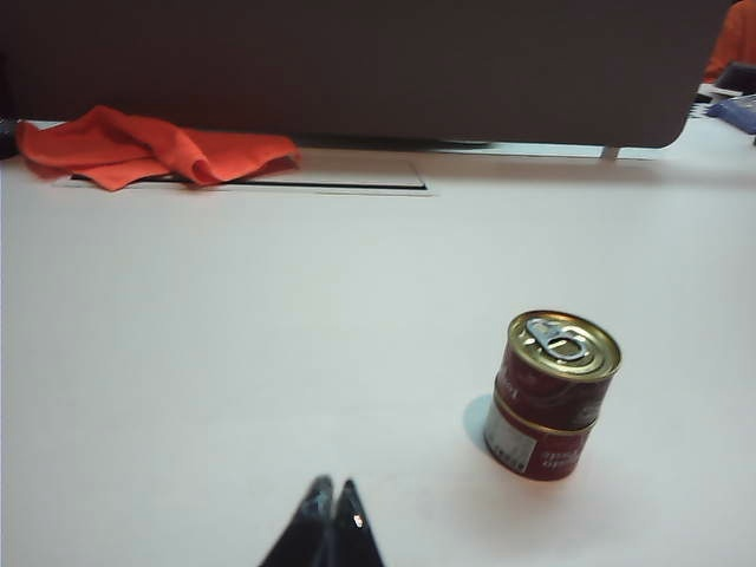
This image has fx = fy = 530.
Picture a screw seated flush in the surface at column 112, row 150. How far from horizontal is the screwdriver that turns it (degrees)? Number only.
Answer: 81
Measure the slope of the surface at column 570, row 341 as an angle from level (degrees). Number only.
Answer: 13
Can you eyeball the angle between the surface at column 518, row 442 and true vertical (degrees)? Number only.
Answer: 4
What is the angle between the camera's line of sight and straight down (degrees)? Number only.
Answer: 59
